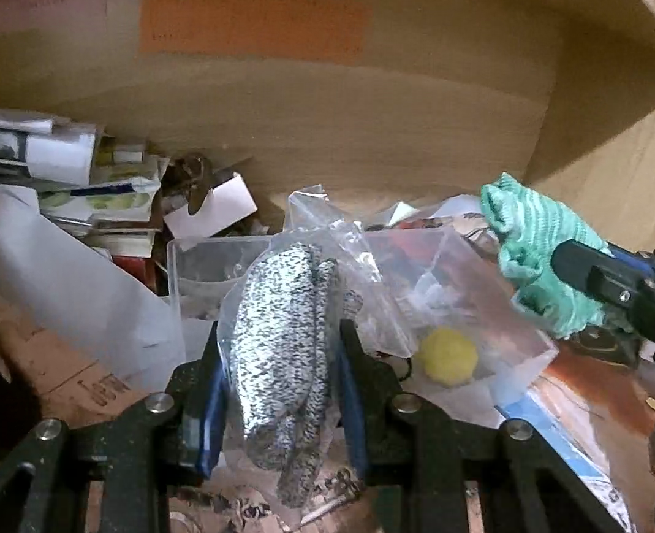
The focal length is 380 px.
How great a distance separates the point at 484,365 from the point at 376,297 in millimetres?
214

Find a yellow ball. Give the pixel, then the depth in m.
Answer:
(447, 356), 0.280 m

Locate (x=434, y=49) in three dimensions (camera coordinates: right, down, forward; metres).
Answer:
(0.121, -0.225, 0.341)

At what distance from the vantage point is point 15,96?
0.213m

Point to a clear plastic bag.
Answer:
(281, 356)

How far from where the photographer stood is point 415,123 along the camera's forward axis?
15.51 inches

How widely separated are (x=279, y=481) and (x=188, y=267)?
215 mm

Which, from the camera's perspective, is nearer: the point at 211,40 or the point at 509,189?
the point at 509,189

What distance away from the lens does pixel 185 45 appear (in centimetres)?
25.7

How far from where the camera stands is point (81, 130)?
7.08 inches

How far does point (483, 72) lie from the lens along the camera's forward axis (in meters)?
0.378

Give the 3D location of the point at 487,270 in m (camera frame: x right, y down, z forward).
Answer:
(0.139, 0.005, 0.306)

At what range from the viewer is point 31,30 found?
0.611 feet

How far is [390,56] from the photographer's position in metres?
0.332

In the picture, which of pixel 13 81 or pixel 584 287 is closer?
pixel 584 287

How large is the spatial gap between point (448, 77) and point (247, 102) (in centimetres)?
22.6

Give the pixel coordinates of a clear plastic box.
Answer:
(198, 270)

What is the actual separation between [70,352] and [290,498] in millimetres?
155

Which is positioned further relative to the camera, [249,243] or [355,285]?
[249,243]

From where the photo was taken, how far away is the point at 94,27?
21.2 cm
